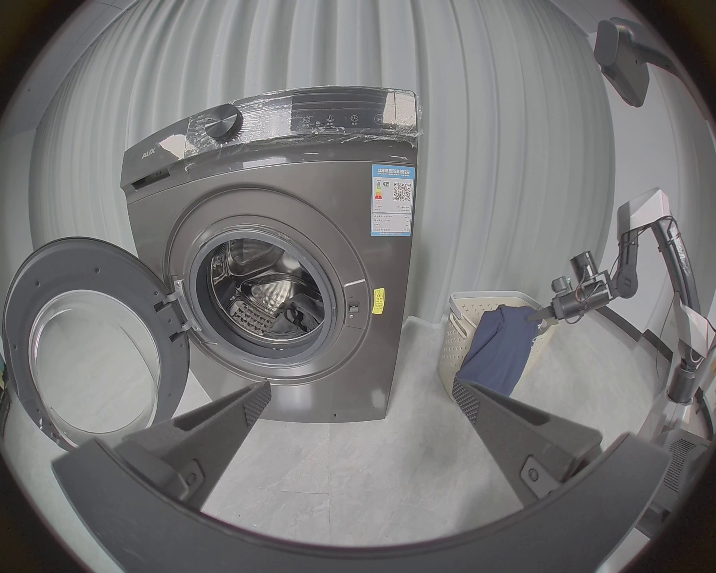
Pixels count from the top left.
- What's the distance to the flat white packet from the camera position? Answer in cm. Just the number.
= not in the image
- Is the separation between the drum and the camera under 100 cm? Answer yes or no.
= yes
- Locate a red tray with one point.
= no red tray visible
